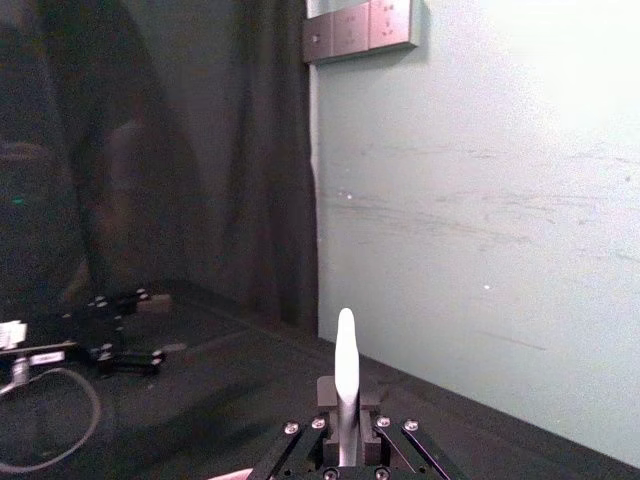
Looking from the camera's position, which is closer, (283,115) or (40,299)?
(40,299)

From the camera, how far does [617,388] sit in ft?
2.030

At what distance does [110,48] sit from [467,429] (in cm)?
82.0

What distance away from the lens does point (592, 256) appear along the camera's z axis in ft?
2.006

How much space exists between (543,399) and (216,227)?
733 mm

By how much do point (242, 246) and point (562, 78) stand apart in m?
0.694

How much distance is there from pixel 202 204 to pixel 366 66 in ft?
1.501

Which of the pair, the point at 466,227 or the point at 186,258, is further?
the point at 186,258

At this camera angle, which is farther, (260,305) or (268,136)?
(260,305)

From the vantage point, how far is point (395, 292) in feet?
2.820

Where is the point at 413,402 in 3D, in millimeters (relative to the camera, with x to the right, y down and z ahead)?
(108, 185, 448)

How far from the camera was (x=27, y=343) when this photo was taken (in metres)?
0.332

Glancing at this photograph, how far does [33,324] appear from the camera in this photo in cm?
35.3

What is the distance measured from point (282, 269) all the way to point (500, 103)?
57.9 centimetres

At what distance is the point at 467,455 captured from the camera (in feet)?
1.234

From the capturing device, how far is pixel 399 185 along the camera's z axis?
81.1 cm

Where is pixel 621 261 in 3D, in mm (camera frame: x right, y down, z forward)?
(455, 31, 588)

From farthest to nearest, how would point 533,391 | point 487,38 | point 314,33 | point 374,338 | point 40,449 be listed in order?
point 374,338 → point 314,33 → point 533,391 → point 487,38 → point 40,449

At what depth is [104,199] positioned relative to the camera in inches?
30.08

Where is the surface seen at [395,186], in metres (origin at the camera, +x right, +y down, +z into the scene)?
(0.158, -0.113, 0.818)

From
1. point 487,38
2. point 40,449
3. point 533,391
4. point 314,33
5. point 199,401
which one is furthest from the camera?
point 314,33

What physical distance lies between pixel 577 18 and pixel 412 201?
1.261ft

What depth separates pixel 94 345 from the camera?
346mm
